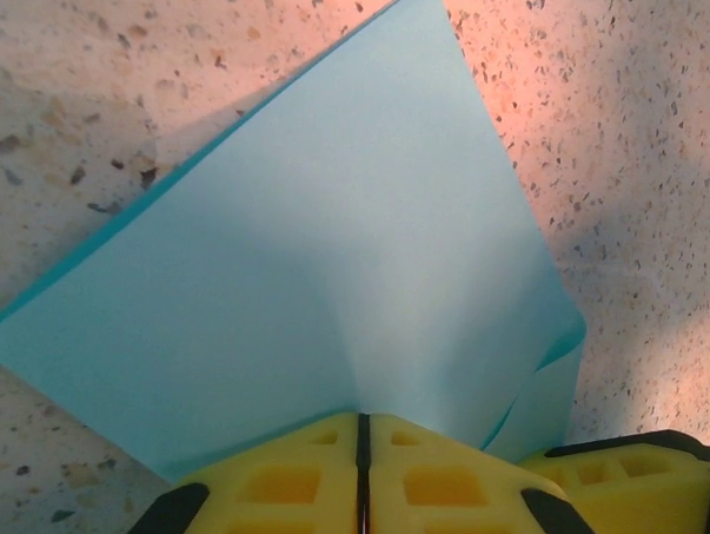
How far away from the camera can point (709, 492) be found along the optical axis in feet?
0.327

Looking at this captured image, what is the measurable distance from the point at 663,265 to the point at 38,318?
0.181 meters

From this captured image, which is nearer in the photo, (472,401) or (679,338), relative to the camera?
(472,401)

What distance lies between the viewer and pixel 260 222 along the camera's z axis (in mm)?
77

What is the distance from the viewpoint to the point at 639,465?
0.374 ft

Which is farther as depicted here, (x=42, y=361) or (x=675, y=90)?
(x=675, y=90)

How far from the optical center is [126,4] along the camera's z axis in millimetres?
62

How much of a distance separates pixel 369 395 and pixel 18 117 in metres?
0.073

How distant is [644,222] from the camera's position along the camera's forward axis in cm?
14.7

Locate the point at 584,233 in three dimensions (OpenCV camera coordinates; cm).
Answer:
(6.5, -0.9, 13.0)

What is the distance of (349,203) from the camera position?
8.5cm

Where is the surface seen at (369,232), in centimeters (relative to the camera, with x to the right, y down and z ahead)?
(0.3, -0.7, 8.8)

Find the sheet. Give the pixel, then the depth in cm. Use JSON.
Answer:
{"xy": [336, 282], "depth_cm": 8.5}

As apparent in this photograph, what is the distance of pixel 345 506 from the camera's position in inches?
2.33

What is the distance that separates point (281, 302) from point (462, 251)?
4.4 centimetres

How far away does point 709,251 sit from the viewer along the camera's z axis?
0.586 feet

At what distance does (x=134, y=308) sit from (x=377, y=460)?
43mm

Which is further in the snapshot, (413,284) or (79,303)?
(413,284)
